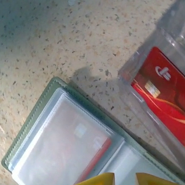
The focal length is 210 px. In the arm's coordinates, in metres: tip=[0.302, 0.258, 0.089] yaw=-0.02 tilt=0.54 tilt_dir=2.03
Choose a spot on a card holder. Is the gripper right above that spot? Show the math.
Card holder: pixel (56, 146)
Going straight down, the gripper lands at: (150, 150)
Error right in the picture ≈ -0.078 m
Error up in the picture ≈ 0.001 m
Picture right, in the arm's axes = (cos(yaw), sin(yaw)) = (cos(-0.02), sin(-0.02)) = (1.000, -0.020)
Picture up, in the arm's axes = (-sin(yaw), cos(yaw)) = (0.020, 1.000)
Move = error right × picture right + error up × picture up = -0.078 × (1.000, -0.020) + 0.001 × (0.020, 1.000) = (-0.078, 0.003) m
Goal = tip + move = (0.302, 0.258) + (-0.078, 0.003) = (0.224, 0.261) m
Distance to move = √((-0.078)² + 0.003²) = 0.078 m
Lined up (within 0.02 m)? 0.078 ≥ 0.02, so no
